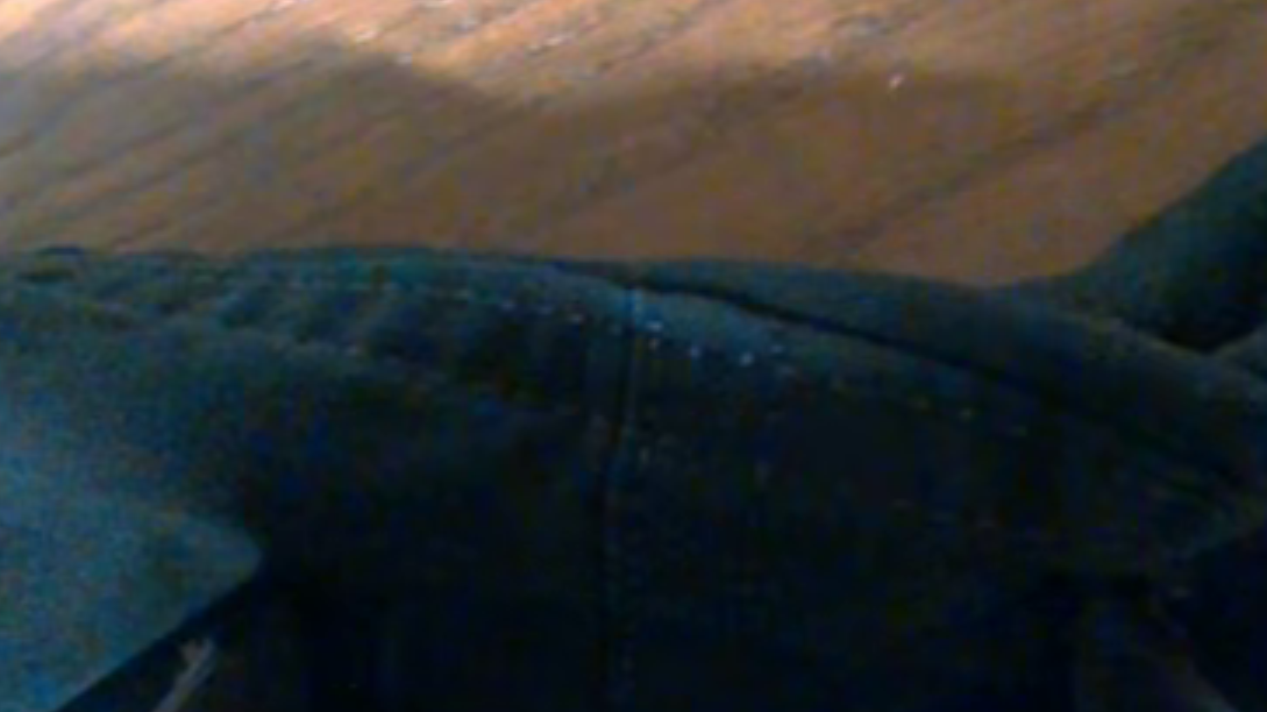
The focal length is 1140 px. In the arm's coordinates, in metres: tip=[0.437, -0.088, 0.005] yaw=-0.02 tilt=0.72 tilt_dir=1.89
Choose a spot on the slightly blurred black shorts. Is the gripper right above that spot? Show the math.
Slightly blurred black shorts: at (794, 577)
Spot straight below the gripper: (701, 663)
Gap right in the picture ~ 0.009 m
Gap up in the picture ~ 0.007 m
Picture right, in the arm's axes = (cos(yaw), sin(yaw)) = (cos(-0.02), sin(-0.02)) = (1.000, -0.020)
Picture up, in the arm's axes = (-sin(yaw), cos(yaw)) = (0.020, 1.000)
Move = gap right * picture right + gap up * picture up = 0.009 * (1.000, -0.020) + 0.007 * (0.020, 1.000) = (0.009, 0.007) m
Goal = tip + move = (0.437, -0.088) + (0.009, 0.007) = (0.446, -0.081) m
Length of the move = sqrt(0.009**2 + 0.007**2) = 0.011 m
Lined up (within 0.02 m)? 0.011 < 0.02, so yes
